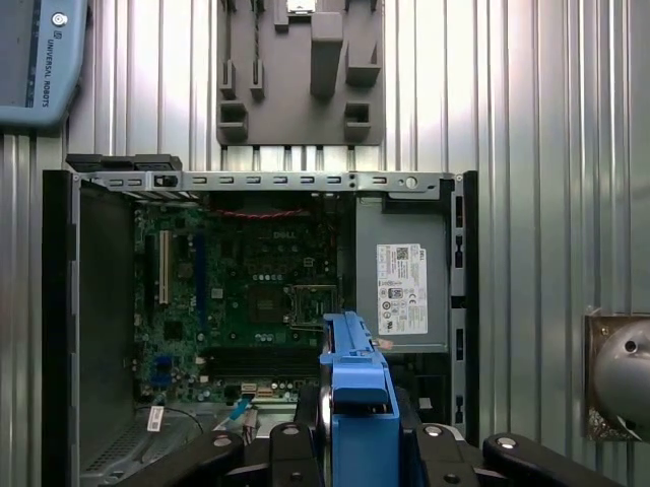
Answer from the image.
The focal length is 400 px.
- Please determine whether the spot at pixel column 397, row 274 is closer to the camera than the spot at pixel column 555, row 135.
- Yes.
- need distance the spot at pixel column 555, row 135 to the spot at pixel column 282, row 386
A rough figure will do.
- 47 centimetres.
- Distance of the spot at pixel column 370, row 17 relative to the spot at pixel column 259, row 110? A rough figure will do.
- 18 centimetres.
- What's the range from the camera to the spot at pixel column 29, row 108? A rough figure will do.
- 46 centimetres.
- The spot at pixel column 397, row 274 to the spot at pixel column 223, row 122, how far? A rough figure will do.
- 28 centimetres.
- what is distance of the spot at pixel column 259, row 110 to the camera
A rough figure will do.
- 50 centimetres.
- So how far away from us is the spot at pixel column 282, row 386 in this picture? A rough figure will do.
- 48 centimetres.
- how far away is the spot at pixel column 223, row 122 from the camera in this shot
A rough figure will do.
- 47 centimetres.
